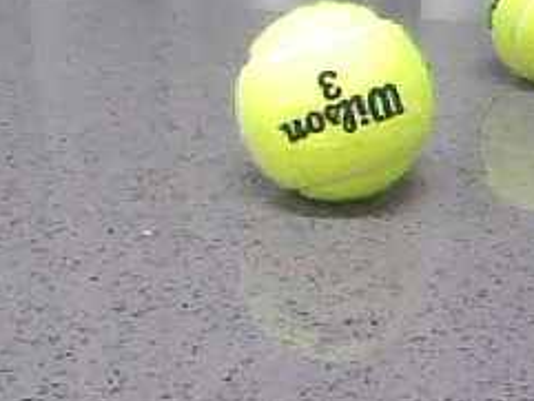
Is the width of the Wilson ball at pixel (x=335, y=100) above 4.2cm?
yes
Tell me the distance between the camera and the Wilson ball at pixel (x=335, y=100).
36.5cm
